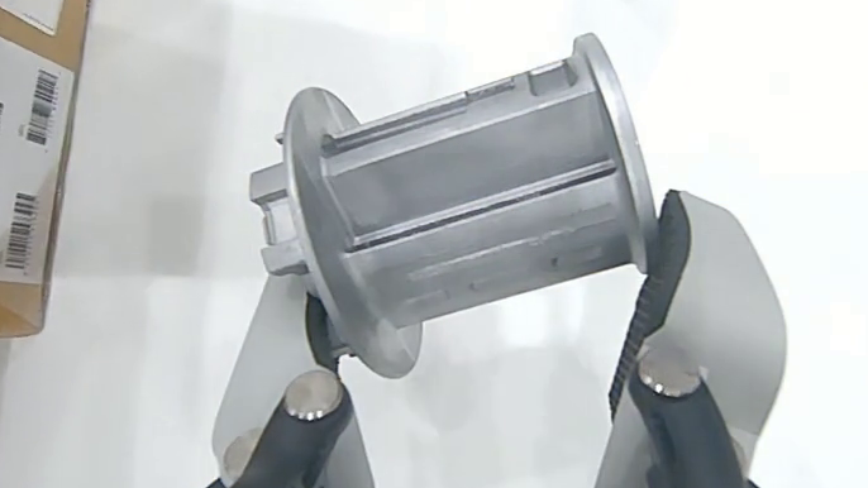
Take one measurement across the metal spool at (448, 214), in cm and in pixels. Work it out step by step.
True span ≈ 6.7 cm
Edge pixels: (264, 251), (647, 175)
Span in pixels = √((647 − 264)² + (251 − 175)²) = 390 px
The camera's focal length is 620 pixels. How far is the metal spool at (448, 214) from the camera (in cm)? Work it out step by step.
Depth = focal length × true span / span in pixels = 620 × 6.7 / 390 = 10.7 cm
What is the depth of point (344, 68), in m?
0.260
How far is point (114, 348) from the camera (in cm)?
26.3
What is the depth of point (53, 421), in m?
0.263
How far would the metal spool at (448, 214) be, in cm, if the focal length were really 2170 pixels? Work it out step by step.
Depth = focal length × true span / span in pixels = 2170 × 6.7 / 390 = 37.3 cm
